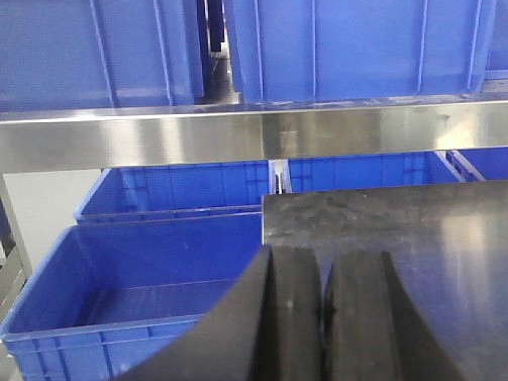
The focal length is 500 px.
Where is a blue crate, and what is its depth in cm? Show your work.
Location: (374, 27)
Edge pixels: (227, 28), (492, 25)
Size in the image = sqrt((492 - 227)**2 + (28 - 25)**2) = 265 px
True size ~ 33.0 cm
Depth = focal length * true size / size in the image = 500 * 33.0 / 265 = 62.3 cm
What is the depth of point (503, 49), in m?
0.739
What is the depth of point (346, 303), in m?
0.093
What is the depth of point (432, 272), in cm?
45.5
